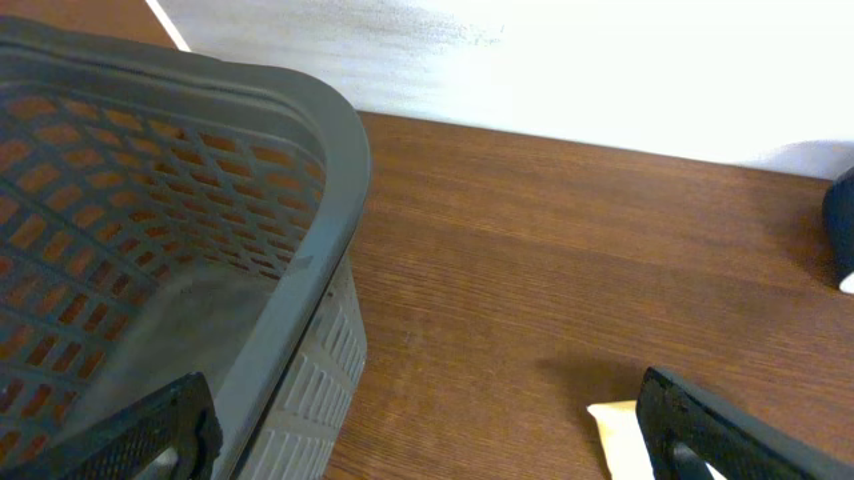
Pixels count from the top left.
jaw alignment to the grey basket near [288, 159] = 0.08 m to the left, 0.00 m up.
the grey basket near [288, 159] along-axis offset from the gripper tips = 0.17 m.
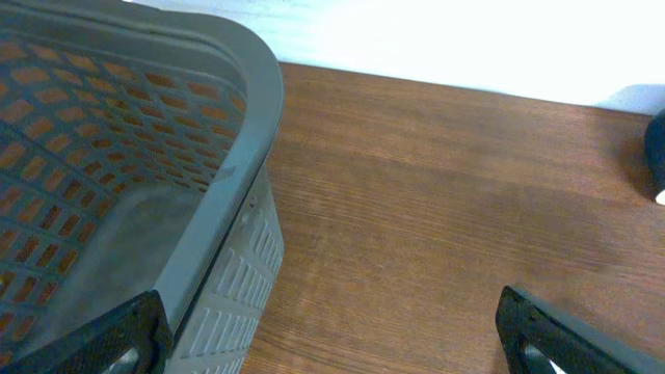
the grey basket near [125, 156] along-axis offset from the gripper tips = 0.31 m.
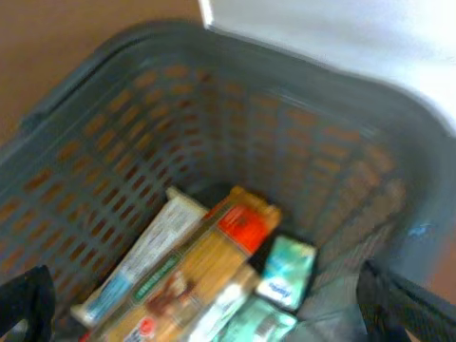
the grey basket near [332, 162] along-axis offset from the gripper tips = 0.19 m.
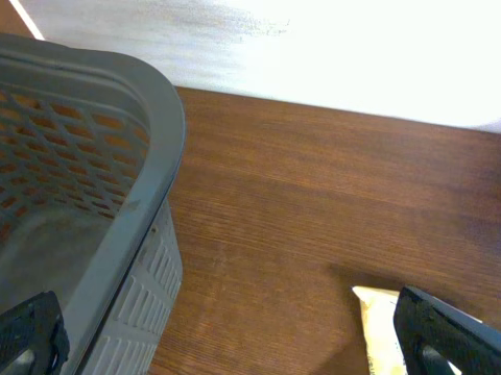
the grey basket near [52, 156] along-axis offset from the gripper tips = 0.23 m.
